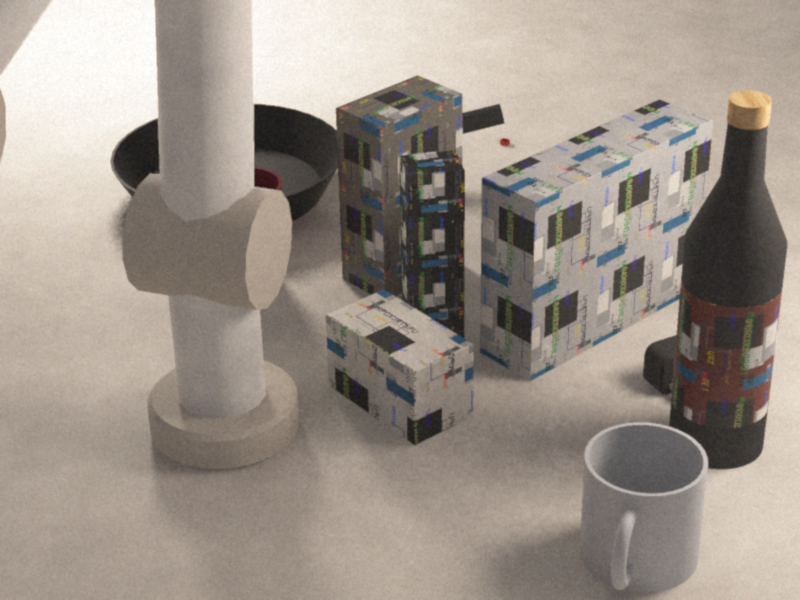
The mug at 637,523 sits 115 cm from the camera.
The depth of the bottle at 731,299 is 123 cm.
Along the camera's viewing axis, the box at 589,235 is 139 cm out.
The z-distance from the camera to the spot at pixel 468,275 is 157 cm.
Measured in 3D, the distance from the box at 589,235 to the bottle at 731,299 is 19 cm.
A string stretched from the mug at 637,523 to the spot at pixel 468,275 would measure 46 cm.
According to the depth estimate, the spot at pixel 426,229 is 137 cm from the camera.
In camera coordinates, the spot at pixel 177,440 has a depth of 131 cm.
